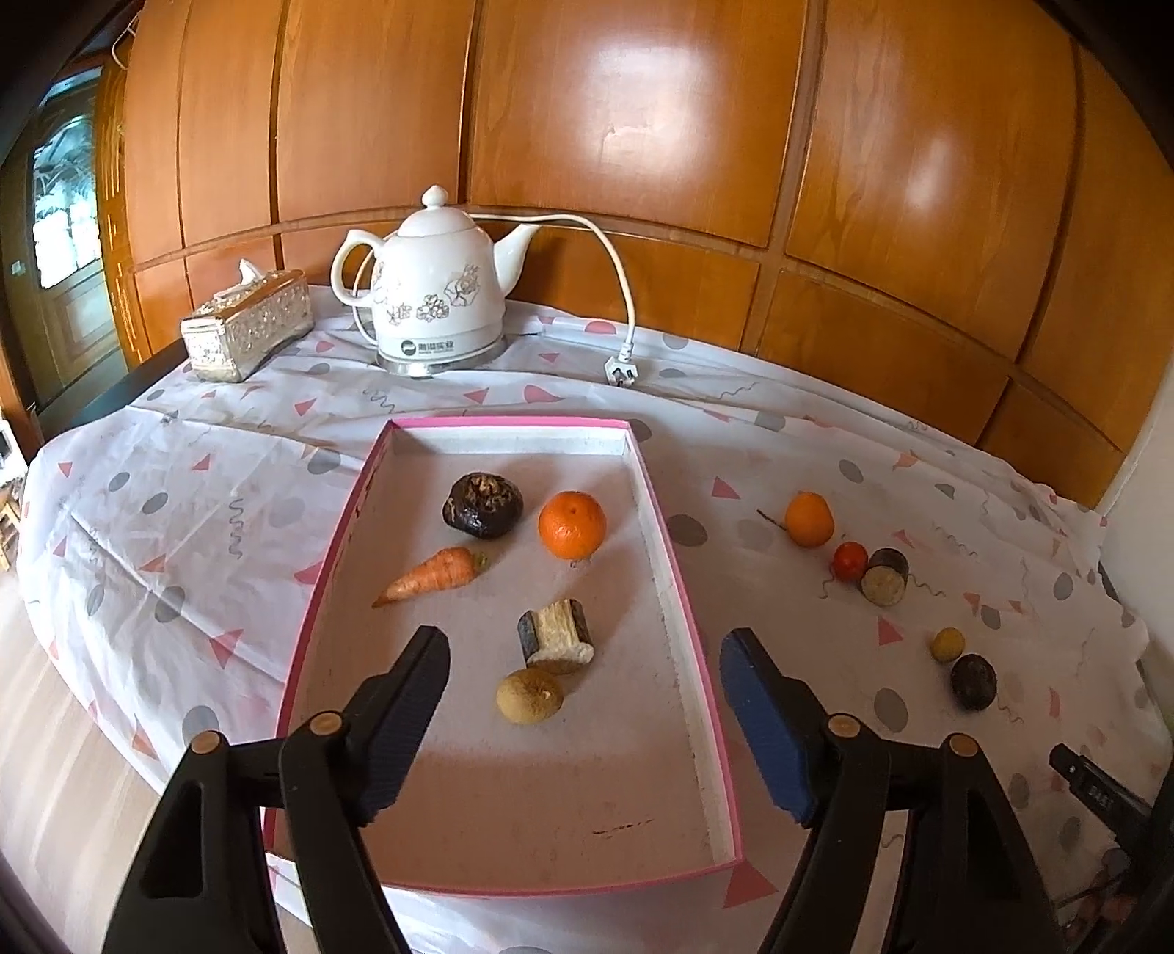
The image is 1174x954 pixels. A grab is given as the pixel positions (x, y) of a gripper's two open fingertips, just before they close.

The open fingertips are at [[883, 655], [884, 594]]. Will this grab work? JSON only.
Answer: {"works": false, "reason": "finger_hits_object"}

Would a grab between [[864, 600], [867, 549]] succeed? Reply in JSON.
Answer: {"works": true}

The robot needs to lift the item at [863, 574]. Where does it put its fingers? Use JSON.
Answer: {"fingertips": [[858, 598], [870, 549]]}

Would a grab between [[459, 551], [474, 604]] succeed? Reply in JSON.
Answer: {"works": true}

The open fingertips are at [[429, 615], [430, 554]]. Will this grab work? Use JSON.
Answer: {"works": true}

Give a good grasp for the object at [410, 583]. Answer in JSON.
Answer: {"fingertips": [[428, 546], [448, 626]]}

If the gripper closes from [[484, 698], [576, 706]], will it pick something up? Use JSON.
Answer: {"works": true}

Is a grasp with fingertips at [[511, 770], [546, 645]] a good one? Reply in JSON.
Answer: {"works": false, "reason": "blocked"}

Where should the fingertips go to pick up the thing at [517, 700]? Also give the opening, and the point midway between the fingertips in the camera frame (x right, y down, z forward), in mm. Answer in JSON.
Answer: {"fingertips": [[492, 687], [571, 719]], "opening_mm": 40, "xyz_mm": [-24, 89, 194]}

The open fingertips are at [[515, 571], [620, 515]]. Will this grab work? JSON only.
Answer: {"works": true}

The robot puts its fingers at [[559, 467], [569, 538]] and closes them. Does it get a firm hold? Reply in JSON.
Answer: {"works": false, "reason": "finger_hits_object"}

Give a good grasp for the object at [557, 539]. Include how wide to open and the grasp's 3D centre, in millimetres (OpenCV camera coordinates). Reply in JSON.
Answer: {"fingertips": [[531, 520], [612, 565]], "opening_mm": 60, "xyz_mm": [-8, 18, 268]}

